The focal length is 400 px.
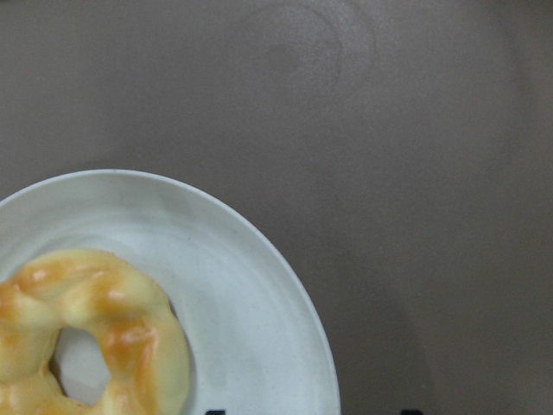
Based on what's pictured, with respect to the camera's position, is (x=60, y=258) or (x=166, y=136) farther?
(x=166, y=136)

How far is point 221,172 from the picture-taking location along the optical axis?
192 millimetres

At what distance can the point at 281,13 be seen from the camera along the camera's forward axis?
193mm

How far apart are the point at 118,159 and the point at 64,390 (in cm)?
11.3

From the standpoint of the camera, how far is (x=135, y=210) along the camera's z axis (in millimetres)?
184

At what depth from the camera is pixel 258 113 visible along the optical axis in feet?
0.627

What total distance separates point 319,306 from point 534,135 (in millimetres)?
119

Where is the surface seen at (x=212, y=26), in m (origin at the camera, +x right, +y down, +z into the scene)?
(-0.032, -0.089, 0.198)

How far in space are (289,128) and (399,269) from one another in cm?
8.1

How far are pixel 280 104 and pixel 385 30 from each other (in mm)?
59

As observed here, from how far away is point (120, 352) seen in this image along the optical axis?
0.532 feet

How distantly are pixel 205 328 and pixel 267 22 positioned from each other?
0.147 meters

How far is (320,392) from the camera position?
0.160 m

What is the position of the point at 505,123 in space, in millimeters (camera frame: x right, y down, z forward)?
(99, -36, 173)

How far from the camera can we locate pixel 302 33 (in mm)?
190

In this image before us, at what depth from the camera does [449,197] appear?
175 mm

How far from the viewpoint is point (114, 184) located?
0.176 metres

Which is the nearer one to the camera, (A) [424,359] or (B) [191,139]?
(A) [424,359]

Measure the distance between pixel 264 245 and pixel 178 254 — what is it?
4.6 cm

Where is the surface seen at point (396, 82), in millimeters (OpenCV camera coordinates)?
(54, -56, 182)
